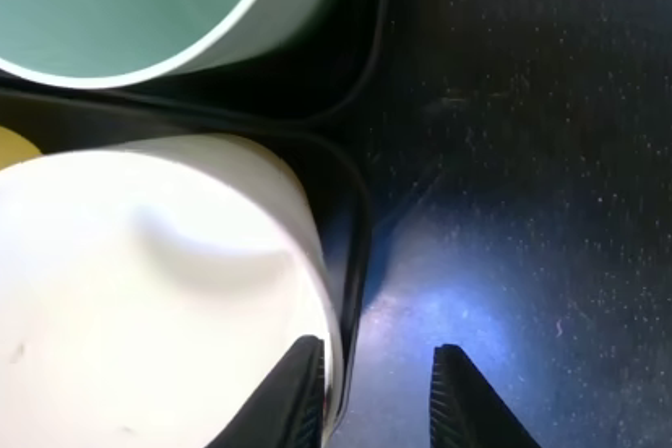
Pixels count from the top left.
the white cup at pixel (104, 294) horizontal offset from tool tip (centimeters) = left: 6
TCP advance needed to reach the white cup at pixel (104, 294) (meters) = 0.02
